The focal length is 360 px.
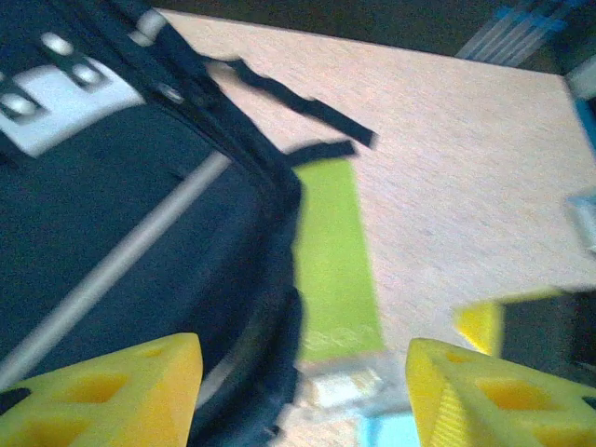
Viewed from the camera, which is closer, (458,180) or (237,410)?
(237,410)

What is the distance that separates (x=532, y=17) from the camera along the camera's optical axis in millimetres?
515

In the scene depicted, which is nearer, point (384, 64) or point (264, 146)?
point (264, 146)

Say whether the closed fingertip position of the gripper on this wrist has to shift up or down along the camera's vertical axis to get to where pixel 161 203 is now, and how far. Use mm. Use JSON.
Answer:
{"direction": "up", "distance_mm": 49}

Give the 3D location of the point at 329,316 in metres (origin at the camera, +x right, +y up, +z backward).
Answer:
(0.031, -0.092, -0.359)

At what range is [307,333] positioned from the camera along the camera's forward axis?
13.59 inches

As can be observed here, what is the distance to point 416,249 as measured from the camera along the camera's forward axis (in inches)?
16.69

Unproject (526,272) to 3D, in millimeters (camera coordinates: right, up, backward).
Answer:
(300, -65, -471)

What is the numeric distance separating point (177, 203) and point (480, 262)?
0.37 metres

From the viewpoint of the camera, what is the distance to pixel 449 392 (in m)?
0.07

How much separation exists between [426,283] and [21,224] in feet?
1.25

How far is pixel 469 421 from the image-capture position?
0.06 m

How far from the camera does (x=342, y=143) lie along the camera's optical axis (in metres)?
0.43

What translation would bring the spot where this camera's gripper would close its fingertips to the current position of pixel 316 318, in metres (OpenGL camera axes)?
(0.016, -0.059, -0.260)

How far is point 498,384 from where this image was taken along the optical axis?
2.74 inches

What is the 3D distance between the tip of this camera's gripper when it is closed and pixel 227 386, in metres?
0.17

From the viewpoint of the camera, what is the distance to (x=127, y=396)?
62mm

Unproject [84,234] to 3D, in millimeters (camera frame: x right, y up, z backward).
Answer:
(-148, -8, -250)

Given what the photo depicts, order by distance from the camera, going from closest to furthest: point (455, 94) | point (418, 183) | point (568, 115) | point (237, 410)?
point (237, 410)
point (418, 183)
point (455, 94)
point (568, 115)

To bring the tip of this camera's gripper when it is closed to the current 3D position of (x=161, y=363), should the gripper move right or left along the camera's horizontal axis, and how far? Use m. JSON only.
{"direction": "left", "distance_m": 0.029}

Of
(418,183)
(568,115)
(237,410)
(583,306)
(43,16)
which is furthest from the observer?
(568,115)

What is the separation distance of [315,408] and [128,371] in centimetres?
29.4

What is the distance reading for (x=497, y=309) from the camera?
21.6 centimetres

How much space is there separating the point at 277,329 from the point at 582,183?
0.58 metres

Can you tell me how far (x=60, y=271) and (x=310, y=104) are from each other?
31.4 cm

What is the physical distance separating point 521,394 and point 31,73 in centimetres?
36.8
